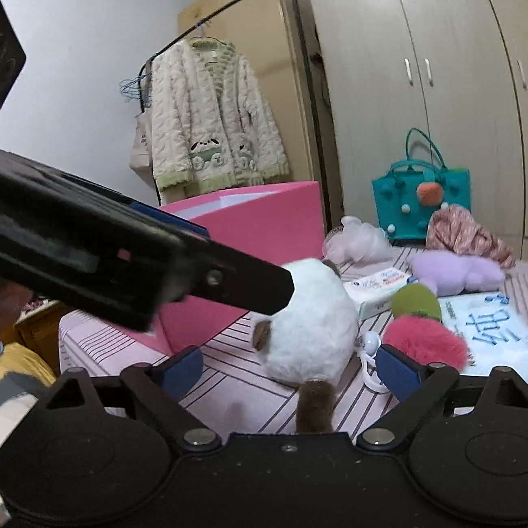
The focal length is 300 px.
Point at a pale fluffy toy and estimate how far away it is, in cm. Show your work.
Position in the image: (355, 244)
Edges: (325, 241), (389, 242)
Apparent span = √((389 - 325)² + (242 - 241)²) = 64 px
Physical span ≈ 8.6 cm
Depth = focal length × physical span / apparent span = 300 × 8.6 / 64 = 40.3 cm
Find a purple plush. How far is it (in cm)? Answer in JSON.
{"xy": [455, 272], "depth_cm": 25.8}
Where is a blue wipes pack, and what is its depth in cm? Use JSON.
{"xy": [496, 329], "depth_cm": 18.2}
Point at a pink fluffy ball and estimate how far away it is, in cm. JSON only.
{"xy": [427, 341], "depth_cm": 15.3}
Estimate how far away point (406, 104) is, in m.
0.850
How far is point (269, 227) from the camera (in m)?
0.317
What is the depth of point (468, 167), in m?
0.839
